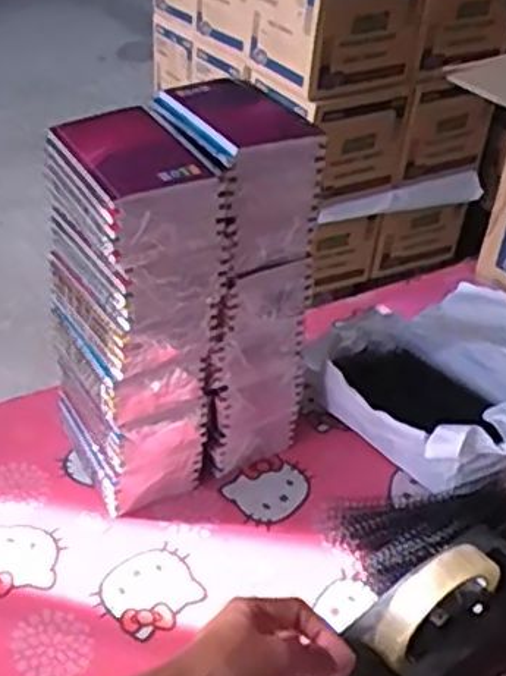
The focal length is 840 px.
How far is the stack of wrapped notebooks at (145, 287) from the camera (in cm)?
72.0
